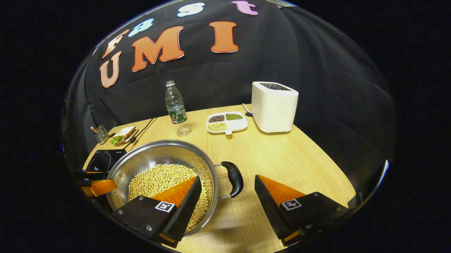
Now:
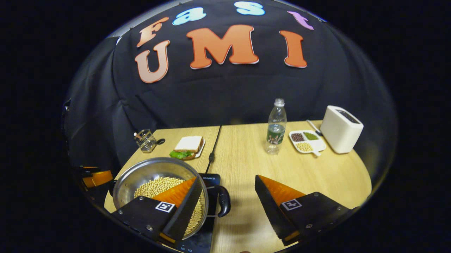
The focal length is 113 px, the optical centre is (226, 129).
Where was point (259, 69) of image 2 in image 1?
[186, 61]
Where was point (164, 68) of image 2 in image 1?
[116, 74]
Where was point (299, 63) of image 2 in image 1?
[228, 48]
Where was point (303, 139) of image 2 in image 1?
[222, 120]
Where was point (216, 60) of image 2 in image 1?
[149, 61]
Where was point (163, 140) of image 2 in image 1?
[114, 133]
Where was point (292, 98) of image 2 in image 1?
[224, 82]
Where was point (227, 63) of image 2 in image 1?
[158, 62]
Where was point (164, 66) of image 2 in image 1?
[116, 72]
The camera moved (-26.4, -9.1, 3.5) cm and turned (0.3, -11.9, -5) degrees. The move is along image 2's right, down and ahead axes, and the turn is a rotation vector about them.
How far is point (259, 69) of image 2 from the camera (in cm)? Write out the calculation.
Same point in image 1: (186, 61)
Lens distortion: too large to triangulate
Depth ≈ 51.9 cm
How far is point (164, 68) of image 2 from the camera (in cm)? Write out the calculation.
Same point in image 1: (116, 74)
Lens distortion: too large to triangulate
Depth ≈ 51.2 cm
